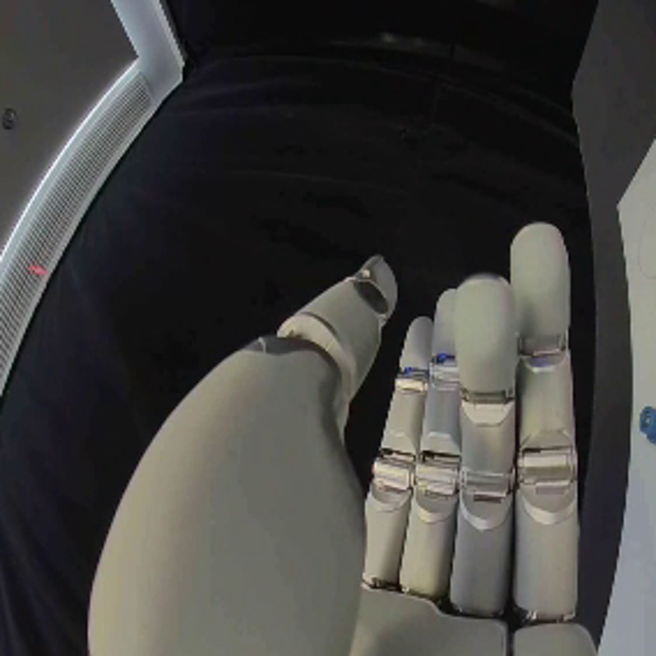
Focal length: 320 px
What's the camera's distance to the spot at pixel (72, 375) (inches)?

29.7 inches

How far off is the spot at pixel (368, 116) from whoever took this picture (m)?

0.895 metres

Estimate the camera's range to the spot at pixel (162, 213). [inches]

35.9 inches

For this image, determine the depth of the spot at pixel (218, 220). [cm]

83.7 centimetres

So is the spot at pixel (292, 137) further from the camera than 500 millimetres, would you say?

Yep

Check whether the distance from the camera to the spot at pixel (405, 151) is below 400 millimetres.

Nope

